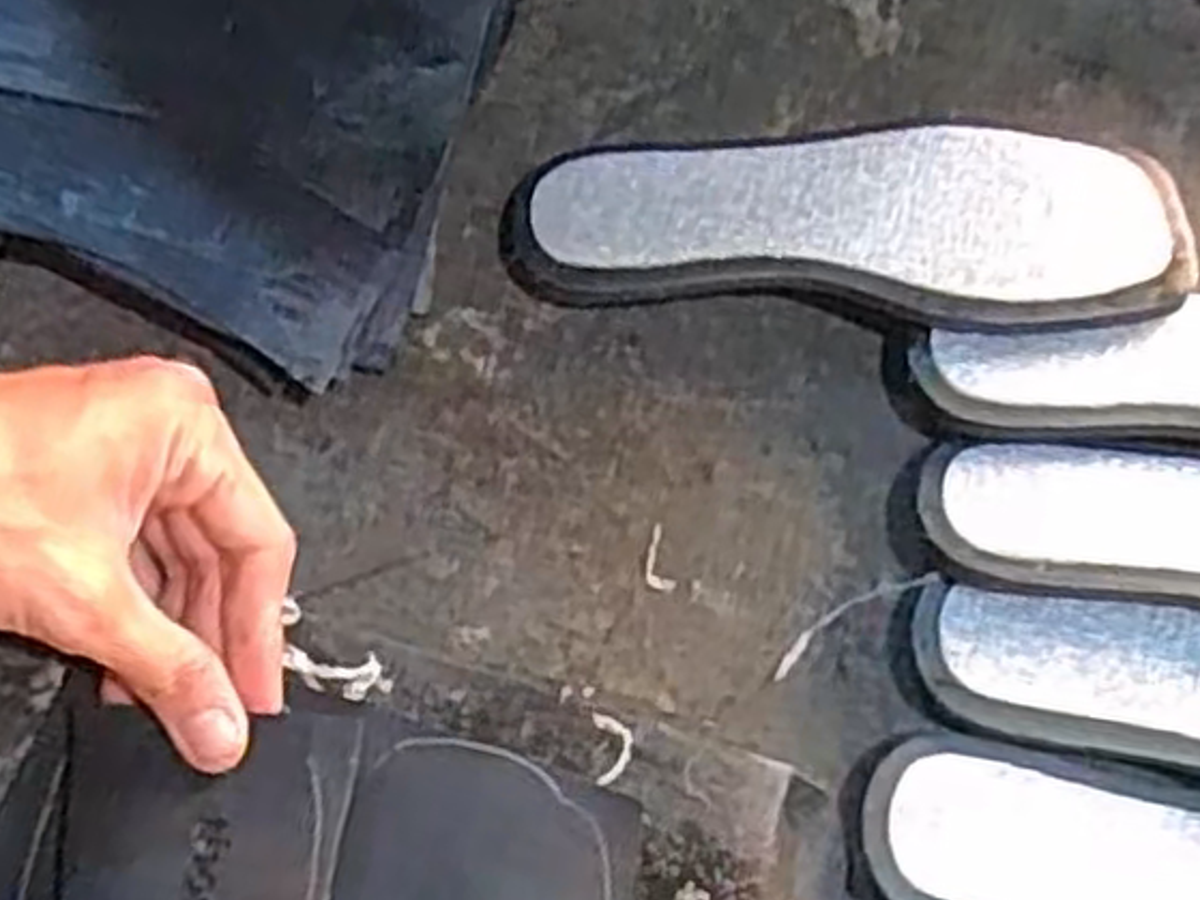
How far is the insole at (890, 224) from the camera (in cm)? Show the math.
Opposite edges: (507, 202), (1196, 246)
Actual span ~ 25.2 cm
Apparent span = sqrt((1196 - 507)**2 + (246 - 202)**2) = 690 px
Focal length ~ 1410 px
Distance from the camera = focal length * actual span / apparent span = 1410 * 25.2 / 690 = 51.5 cm
